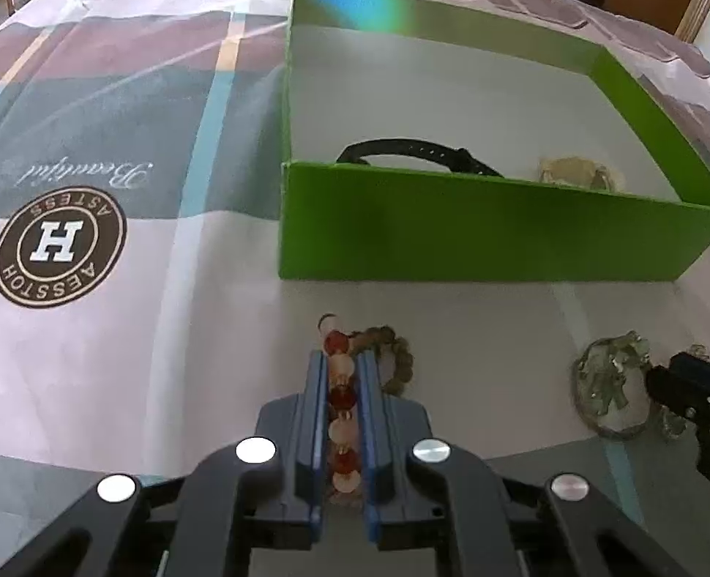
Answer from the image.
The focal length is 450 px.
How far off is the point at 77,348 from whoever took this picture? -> 0.174 m
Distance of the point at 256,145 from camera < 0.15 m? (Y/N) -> N
